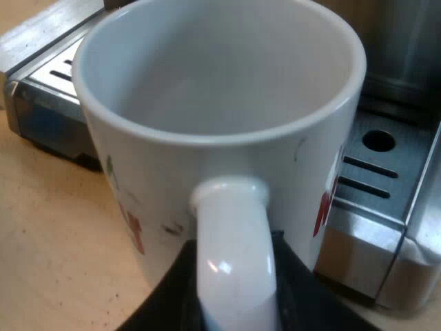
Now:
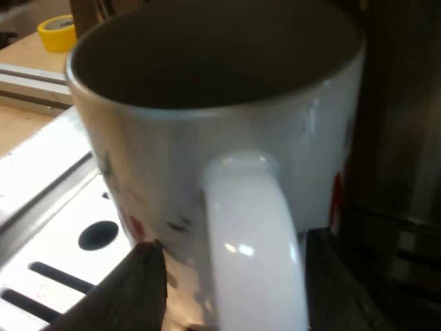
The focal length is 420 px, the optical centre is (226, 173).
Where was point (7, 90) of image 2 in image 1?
out of view
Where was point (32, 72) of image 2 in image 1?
out of view
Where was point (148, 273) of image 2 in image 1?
on the gripper
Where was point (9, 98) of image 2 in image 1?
out of view
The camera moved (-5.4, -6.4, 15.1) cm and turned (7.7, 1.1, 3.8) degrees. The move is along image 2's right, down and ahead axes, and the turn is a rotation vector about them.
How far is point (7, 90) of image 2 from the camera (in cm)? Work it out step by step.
Same point in image 1: out of view, so can't triangulate
Estimated depth ≈ 41.1 cm
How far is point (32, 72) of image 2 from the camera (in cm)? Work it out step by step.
Same point in image 1: out of view, so can't triangulate
Estimated depth ≈ 41.9 cm
